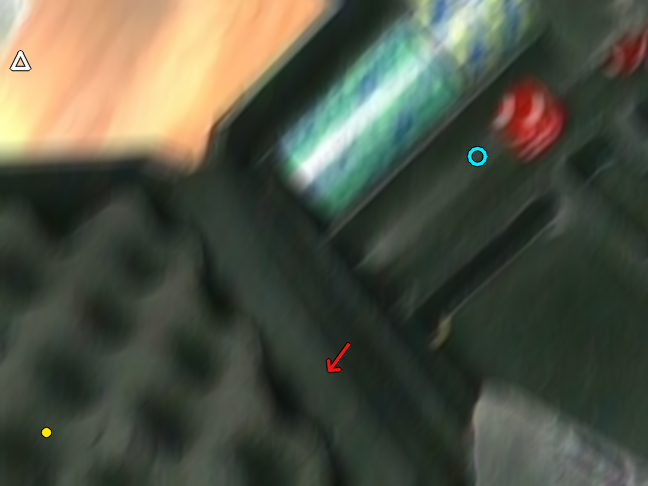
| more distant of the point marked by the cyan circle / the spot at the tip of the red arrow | the point marked by the cyan circle |
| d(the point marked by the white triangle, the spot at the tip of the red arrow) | 12.9 in |
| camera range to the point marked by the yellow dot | 12.2 in |
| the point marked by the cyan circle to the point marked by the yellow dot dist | 7.5 in |
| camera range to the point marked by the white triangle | 22.7 in |
